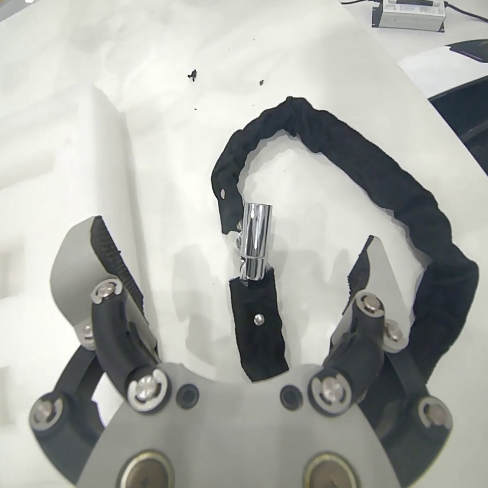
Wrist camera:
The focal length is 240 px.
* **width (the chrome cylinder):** 1.7 centimetres
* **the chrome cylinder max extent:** 4.7 centimetres
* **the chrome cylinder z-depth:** 14.9 centimetres
